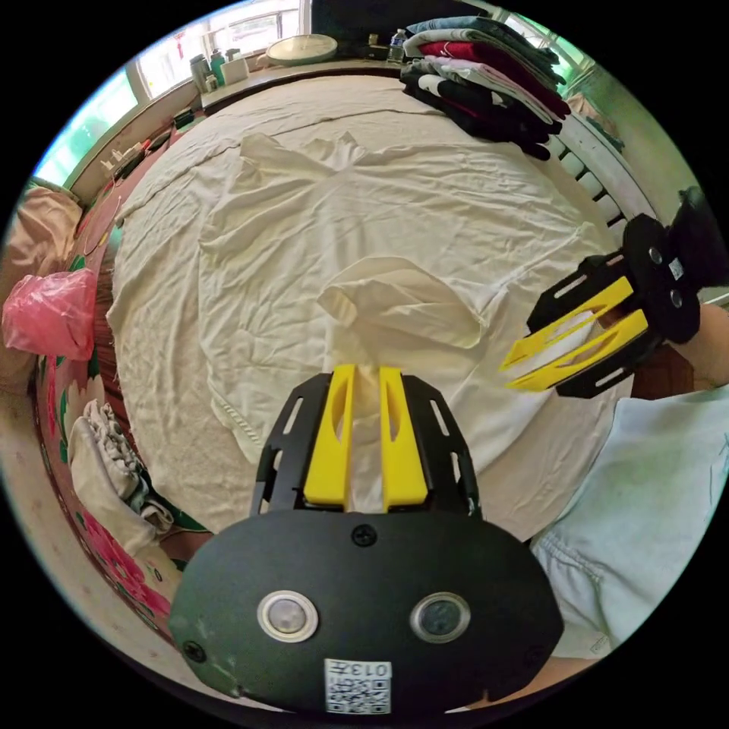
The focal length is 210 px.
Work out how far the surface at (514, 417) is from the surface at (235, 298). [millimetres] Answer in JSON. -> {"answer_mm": 300}
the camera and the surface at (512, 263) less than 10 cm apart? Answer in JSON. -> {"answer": false}
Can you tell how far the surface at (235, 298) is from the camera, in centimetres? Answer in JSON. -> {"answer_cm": 16.8}
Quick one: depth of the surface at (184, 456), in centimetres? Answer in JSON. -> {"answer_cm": 15.6}
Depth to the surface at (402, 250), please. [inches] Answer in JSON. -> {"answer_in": 7.5}
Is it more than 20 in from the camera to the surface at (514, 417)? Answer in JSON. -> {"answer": false}
